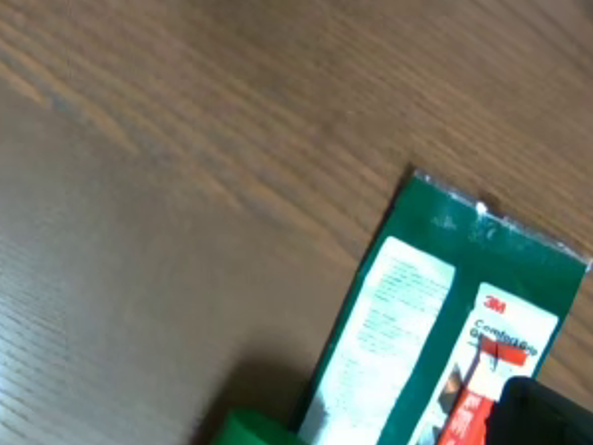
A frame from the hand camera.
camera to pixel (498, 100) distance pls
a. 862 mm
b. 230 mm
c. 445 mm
c
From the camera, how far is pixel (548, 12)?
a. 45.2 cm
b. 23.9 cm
a
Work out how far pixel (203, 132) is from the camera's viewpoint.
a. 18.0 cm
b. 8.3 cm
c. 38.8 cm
c
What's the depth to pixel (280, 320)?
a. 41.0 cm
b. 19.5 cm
a
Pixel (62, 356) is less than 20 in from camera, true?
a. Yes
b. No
a
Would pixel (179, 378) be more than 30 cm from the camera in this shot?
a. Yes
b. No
a
